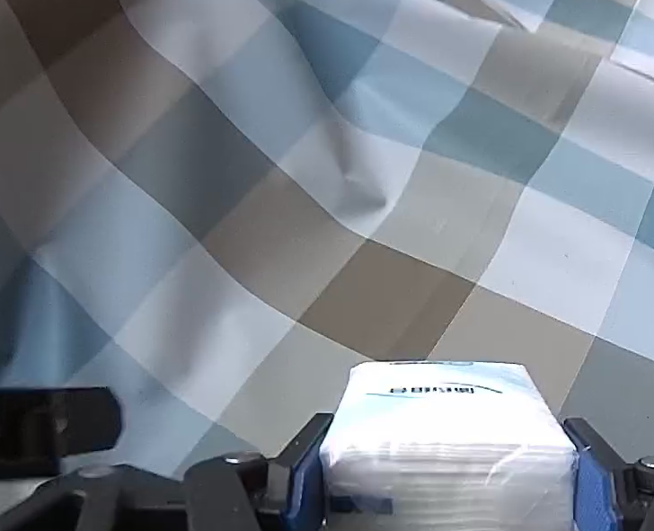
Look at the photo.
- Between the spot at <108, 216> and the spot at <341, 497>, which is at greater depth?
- The spot at <108, 216>.
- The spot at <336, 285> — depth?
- ~32.7 centimetres.
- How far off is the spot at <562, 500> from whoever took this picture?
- ~11.2 centimetres.
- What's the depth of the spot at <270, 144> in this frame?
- ~35.1 centimetres.
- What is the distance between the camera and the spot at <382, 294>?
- ~32.1 centimetres.
